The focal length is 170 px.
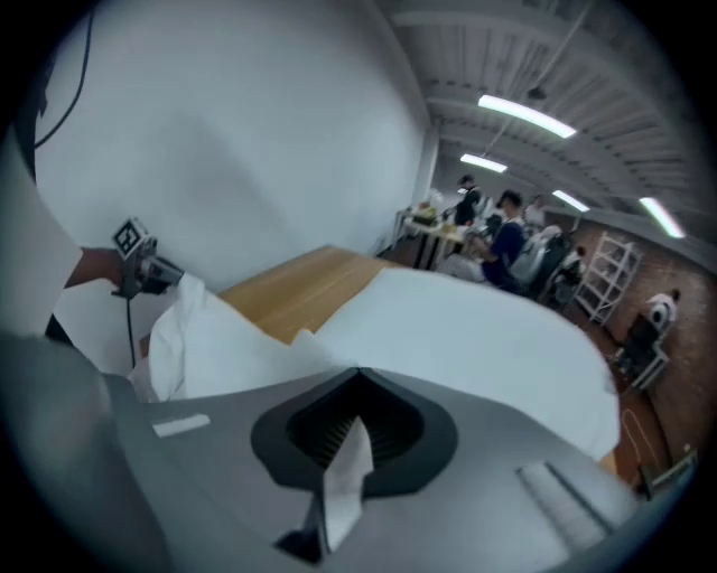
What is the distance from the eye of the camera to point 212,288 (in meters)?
0.656

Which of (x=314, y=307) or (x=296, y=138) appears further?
(x=296, y=138)

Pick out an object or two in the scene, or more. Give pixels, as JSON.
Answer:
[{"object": "pillow", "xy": [482, 337]}]

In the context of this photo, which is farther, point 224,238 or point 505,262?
point 505,262

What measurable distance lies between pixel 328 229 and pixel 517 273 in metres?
1.690

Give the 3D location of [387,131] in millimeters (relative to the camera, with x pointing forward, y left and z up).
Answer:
(1528, -314, 1766)

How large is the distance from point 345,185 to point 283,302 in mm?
1285

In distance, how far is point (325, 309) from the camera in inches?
16.61

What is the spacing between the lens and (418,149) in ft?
9.214

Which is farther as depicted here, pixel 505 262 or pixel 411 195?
pixel 411 195

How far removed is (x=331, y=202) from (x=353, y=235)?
0.587 metres

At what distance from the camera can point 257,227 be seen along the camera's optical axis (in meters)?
0.783

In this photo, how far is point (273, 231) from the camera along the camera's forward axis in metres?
0.891

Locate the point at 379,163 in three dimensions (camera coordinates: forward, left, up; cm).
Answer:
(168.6, -22.4, 139.2)

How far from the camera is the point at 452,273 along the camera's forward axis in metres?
1.735

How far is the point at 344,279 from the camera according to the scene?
0.560m

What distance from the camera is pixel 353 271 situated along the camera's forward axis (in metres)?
0.616

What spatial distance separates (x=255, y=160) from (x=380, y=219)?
195.7 centimetres
